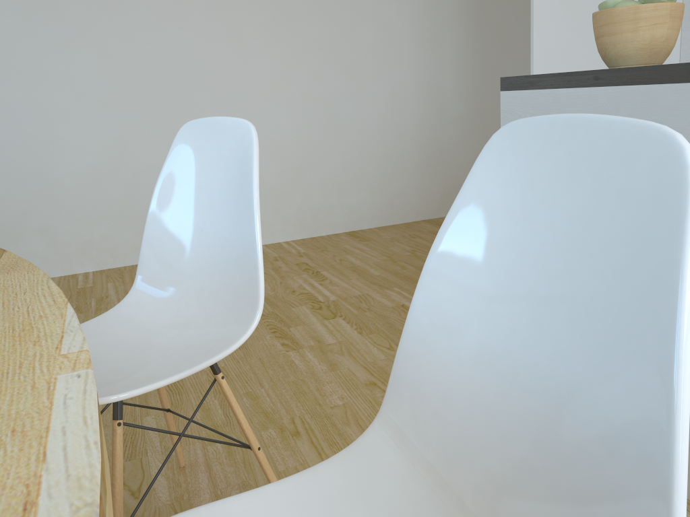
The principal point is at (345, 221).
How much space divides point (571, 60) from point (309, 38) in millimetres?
1631

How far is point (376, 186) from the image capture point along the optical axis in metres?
4.13

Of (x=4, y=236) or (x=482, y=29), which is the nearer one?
(x=4, y=236)

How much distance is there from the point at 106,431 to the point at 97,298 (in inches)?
54.2

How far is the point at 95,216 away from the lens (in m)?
3.47

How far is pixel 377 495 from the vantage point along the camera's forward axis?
27.6 inches

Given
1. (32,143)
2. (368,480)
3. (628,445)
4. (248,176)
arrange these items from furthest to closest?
(32,143) → (248,176) → (368,480) → (628,445)

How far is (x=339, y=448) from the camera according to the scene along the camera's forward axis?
160cm

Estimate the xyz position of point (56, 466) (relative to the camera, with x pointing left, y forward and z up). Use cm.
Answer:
(17, 36, -15)

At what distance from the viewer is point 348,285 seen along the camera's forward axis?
296 centimetres

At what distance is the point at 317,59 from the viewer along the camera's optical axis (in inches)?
150

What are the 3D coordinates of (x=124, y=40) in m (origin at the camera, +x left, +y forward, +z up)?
(1.24, 3.37, 1.02)

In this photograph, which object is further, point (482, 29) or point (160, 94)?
point (482, 29)

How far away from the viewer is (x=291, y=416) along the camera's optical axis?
1782mm

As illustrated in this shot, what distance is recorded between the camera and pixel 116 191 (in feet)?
11.5

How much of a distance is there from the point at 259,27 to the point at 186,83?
0.56 meters

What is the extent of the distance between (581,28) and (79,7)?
2.64 metres

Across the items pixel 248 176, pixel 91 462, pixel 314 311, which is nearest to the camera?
pixel 91 462

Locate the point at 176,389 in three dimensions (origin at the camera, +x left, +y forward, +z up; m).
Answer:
(0.56, 1.99, -0.56)

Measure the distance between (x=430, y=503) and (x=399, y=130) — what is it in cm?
359

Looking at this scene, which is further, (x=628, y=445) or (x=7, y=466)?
(x=628, y=445)

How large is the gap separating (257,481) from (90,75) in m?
2.65

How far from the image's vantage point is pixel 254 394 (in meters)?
1.93
